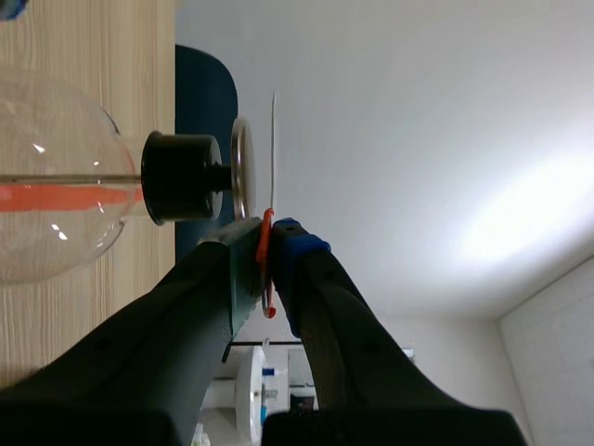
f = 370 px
Pixel (421,129) lies at roughly one hundred twenty-two centimetres from the camera.
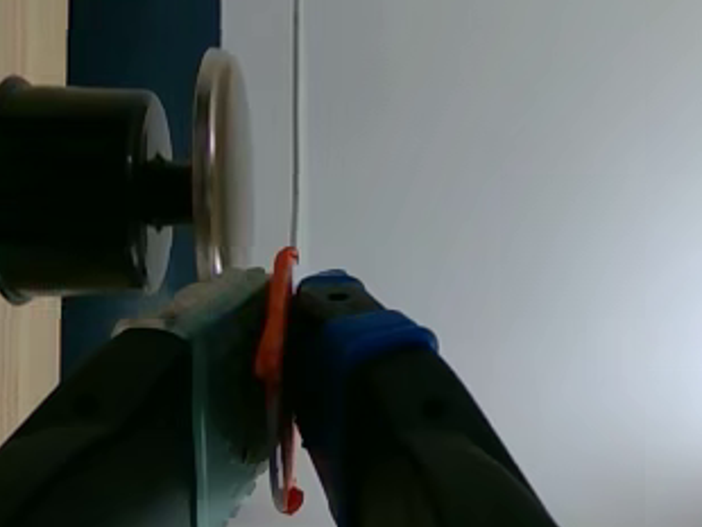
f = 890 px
Pixel (488,136) lies at roughly one hundred thirty-two centimetres from the camera.
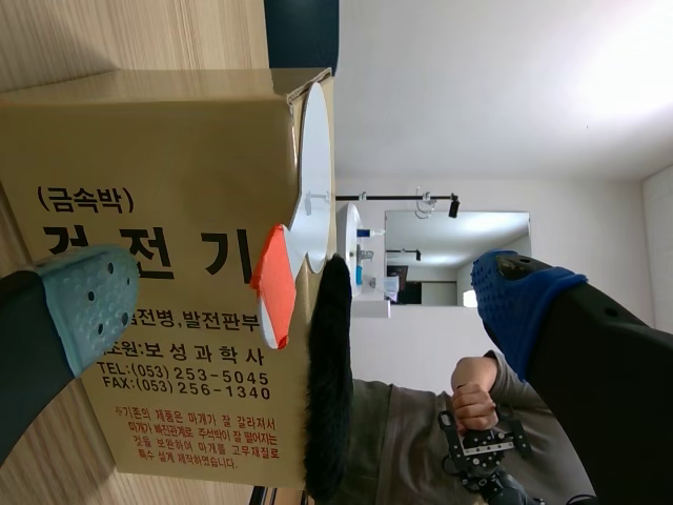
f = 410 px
Pixel (495,300) lies at roughly nine centimetres from the camera.
